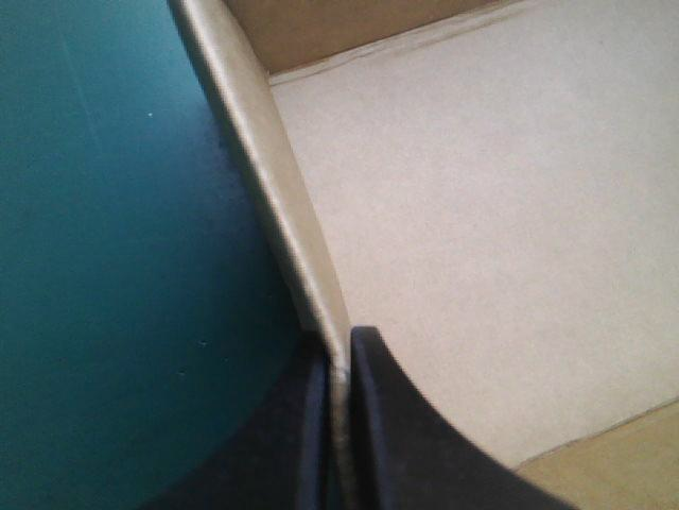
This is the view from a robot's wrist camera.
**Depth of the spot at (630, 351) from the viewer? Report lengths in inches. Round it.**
8

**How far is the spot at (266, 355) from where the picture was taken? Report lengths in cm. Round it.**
20

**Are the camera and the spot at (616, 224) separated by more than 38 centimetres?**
No

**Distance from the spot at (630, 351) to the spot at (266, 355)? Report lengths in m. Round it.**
0.15

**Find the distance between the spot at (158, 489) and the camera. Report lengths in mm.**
197

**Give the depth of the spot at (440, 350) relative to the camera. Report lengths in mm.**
206

